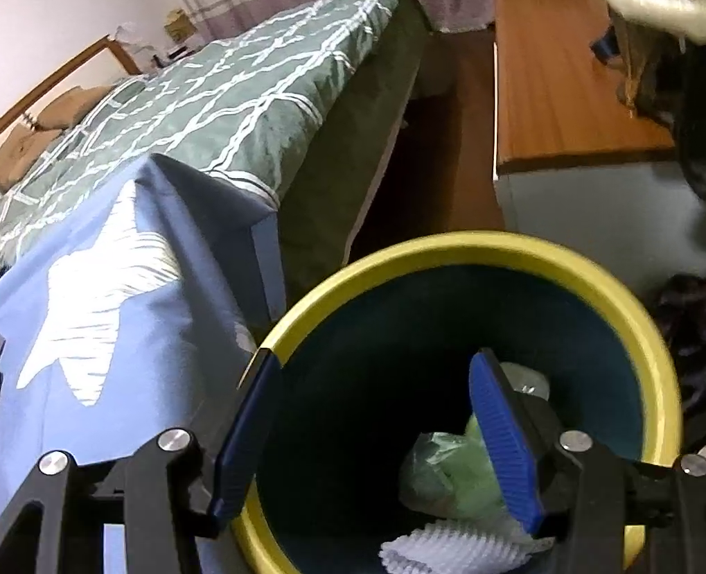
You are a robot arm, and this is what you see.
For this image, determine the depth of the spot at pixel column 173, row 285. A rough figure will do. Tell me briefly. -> 29 centimetres or so.
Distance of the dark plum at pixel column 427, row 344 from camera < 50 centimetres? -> This photo doesn't show any dark plum.
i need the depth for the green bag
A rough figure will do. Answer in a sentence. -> I'd estimate 29 centimetres.
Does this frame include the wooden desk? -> yes
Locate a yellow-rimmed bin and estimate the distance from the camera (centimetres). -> column 446, row 248, 26 centimetres
